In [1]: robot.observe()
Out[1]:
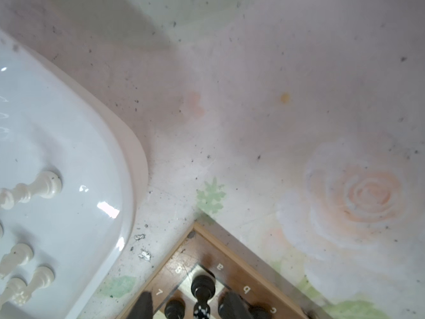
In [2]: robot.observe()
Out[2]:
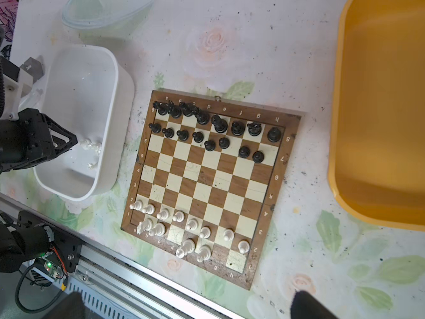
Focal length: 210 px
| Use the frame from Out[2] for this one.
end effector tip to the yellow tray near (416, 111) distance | 340 mm |
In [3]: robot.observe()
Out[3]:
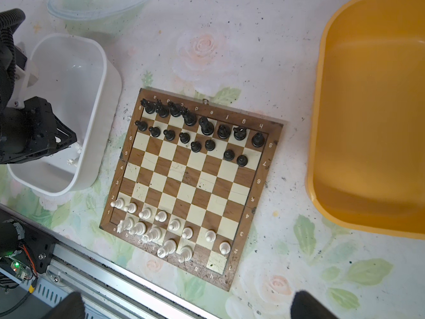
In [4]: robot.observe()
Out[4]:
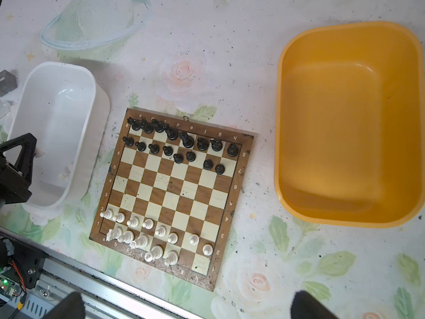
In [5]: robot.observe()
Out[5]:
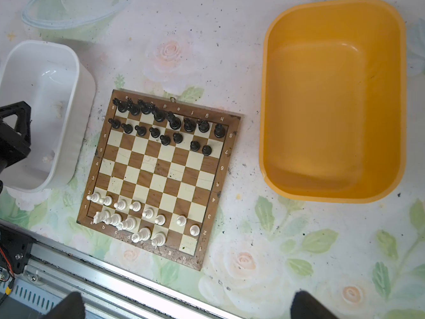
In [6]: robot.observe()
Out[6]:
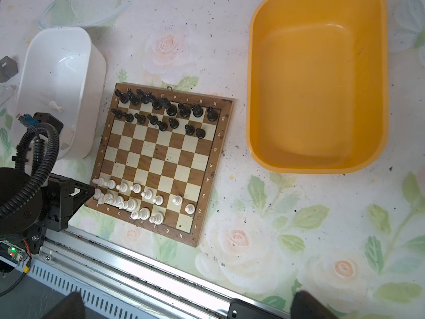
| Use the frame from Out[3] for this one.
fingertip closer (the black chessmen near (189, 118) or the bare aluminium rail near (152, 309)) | The black chessmen |
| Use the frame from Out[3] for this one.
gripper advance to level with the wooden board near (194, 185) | 233 mm |
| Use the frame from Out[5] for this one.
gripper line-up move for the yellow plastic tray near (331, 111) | Right 224 mm / up 30 mm |
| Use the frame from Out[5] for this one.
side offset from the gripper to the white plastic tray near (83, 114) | Left 189 mm |
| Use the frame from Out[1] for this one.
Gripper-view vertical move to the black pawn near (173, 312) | Down |
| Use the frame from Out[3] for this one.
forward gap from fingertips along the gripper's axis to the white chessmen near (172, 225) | 196 mm |
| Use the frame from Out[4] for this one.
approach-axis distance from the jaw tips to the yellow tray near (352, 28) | 272 mm |
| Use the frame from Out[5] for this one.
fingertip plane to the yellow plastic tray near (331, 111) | 273 mm |
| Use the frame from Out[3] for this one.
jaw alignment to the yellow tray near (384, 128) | Right 261 mm / up 20 mm |
